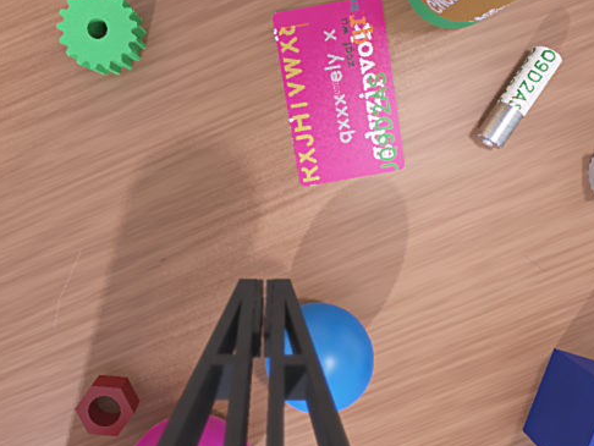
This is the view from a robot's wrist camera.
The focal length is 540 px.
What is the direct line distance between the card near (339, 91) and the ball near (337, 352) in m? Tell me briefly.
The ball near (337, 352) lies at a distance from the card near (339, 91) of about 0.126 m.
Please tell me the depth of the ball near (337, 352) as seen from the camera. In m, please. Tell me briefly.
The z-distance from the camera to the ball near (337, 352) is 0.235 m.
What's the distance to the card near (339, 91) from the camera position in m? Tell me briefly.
The camera sees the card near (339, 91) at a depth of 0.267 m.
